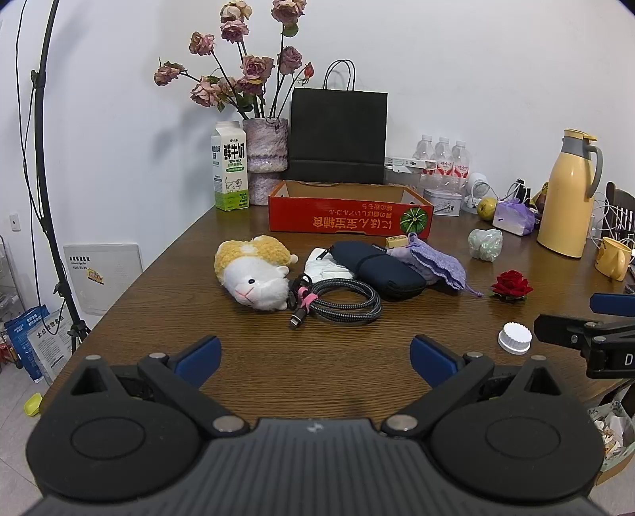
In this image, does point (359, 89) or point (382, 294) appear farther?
point (359, 89)

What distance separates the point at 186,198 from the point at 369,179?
577mm

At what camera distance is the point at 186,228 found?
0.922m

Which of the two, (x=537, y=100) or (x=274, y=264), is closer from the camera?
(x=274, y=264)

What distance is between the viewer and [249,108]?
0.681m

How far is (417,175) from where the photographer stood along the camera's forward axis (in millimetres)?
763

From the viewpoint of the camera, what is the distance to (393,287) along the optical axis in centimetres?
33.8

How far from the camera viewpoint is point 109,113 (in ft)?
2.410

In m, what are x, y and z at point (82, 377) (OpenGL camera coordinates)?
(-0.072, -0.035, -0.065)

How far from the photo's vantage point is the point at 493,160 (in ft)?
2.788

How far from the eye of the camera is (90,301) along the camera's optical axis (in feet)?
3.333

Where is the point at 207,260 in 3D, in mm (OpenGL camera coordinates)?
(-172, 6, -450)

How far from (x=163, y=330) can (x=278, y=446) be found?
11.01 inches

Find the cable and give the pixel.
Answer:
(337, 304)

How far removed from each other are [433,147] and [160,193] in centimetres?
89.8

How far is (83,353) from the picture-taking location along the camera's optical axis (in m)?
0.227

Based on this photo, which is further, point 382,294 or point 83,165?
point 83,165

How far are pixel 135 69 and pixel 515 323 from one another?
45.84 inches
